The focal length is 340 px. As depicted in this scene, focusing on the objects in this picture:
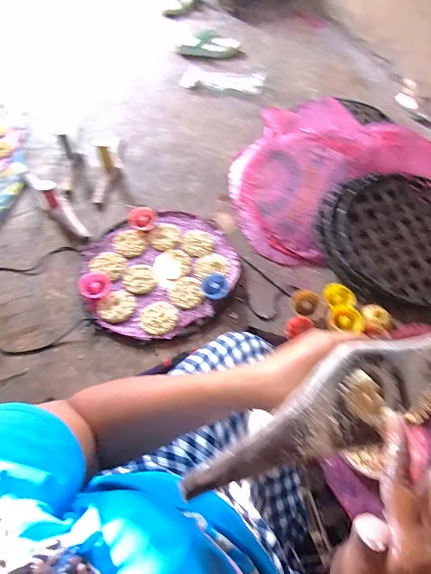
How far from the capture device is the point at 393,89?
1.21 m

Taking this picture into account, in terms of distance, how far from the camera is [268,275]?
78.6cm

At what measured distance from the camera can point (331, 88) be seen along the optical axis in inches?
46.76

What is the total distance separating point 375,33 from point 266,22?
1.547 feet

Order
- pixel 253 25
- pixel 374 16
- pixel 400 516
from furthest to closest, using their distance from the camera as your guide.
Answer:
1. pixel 253 25
2. pixel 374 16
3. pixel 400 516

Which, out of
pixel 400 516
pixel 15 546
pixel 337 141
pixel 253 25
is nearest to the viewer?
pixel 15 546

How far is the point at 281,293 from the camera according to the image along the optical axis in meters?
0.77

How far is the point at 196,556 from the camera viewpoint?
0.26 metres

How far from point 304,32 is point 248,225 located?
3.681ft

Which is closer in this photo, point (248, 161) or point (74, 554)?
point (74, 554)

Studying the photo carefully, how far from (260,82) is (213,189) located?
534mm

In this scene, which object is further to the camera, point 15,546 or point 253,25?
point 253,25

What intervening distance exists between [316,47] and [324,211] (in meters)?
0.97

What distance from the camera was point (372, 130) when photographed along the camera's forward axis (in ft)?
3.31

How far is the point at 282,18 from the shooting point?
57.12 inches

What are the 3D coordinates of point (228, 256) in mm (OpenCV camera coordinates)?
(31, -71, 801)

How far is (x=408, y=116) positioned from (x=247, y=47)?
0.69 m

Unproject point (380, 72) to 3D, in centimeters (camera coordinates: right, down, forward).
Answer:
(59.9, -77.9, 123.5)

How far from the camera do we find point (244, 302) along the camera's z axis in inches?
29.99

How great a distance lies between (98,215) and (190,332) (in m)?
0.41

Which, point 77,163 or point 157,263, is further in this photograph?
point 77,163

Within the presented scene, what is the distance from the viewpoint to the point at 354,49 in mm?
1326

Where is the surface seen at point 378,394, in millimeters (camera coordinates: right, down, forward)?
(118, 78, 247)
